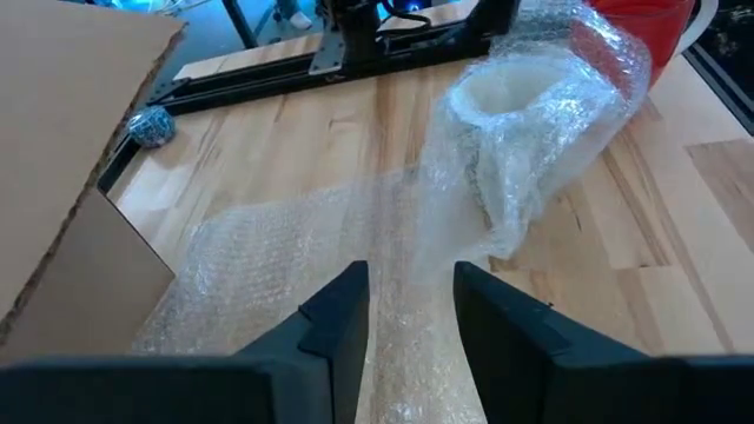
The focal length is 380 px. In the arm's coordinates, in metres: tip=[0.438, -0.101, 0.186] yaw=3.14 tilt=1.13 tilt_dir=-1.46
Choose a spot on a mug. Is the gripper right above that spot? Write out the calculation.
Mug: at (517, 100)
Going straight down, the gripper lands: below the picture
Gap right in the picture ≈ 0.080 m
Gap up in the picture ≈ 0.206 m
Picture right, in the arm's axes = (cos(yaw), sin(yaw)) = (cos(3.14), sin(3.14)) = (-1.000, 0.002)
Picture up, in the arm's axes = (-sin(yaw), cos(yaw)) = (-0.002, -1.000)
Move = gap right × picture right + gap up × picture up = 0.080 × (-1.000, 0.002) + 0.206 × (-0.002, -1.000) = (-0.080, -0.206) m
Target = tip + move = (0.438, -0.101) + (-0.080, -0.206) = (0.358, -0.307) m
Distance to move = √((-0.080)² + (-0.206)²) = 0.221 m
Lined up (within 0.02 m)? 0.221 ≥ 0.02, so no
